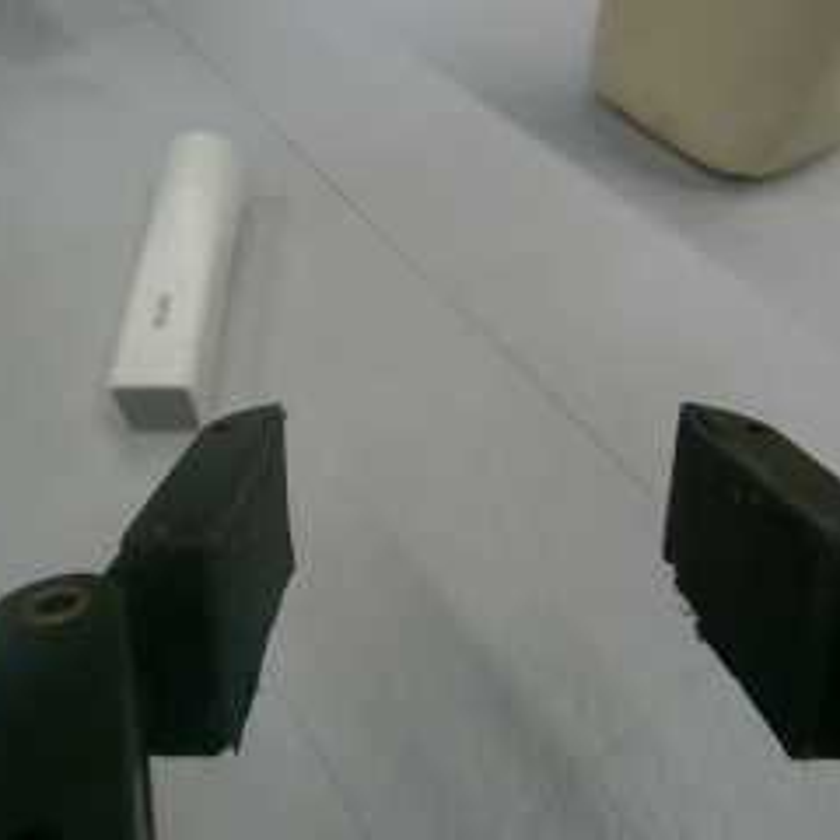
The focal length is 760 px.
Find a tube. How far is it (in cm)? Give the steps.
Pixel: (176, 278)
Endpoints: (134, 274), (224, 290)
Size in pixels = sqrt((224 - 134)**2 + (290 - 274)**2) = 91 px
Real size ~ 2.2 cm
Distance from the camera = focal length * real size / size in pixels = 760 * 2.2 / 91 = 18.4 cm
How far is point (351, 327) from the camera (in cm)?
20.4
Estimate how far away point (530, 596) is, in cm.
16.1
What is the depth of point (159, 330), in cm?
18.1
